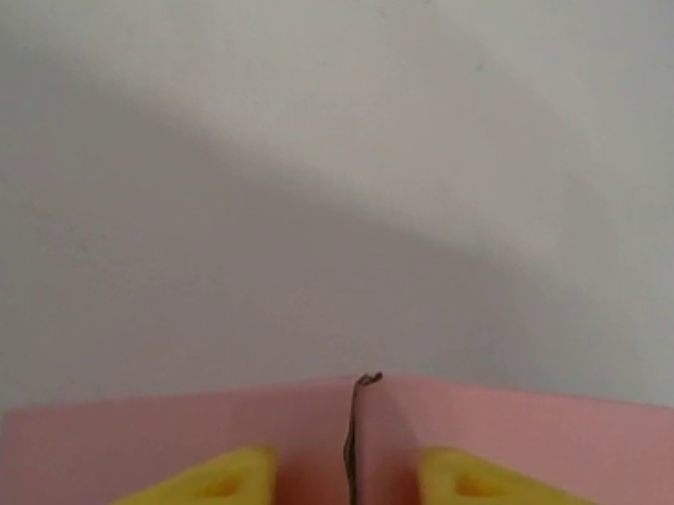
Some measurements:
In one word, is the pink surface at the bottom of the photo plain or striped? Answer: Plain
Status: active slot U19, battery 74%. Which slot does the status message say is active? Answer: Slot U19
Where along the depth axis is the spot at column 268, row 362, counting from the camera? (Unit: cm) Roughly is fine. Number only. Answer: 21
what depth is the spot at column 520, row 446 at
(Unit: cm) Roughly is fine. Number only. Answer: 11
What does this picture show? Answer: A blurry close-up shows two yellow gripper tips near a pink surface with a thin dark strand-like line down its middle, against a pale, partly shadowed background.
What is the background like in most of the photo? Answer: It is a plain, pale greyish-white surface with a soft shadow across it.
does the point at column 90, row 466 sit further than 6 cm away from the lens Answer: Yes.
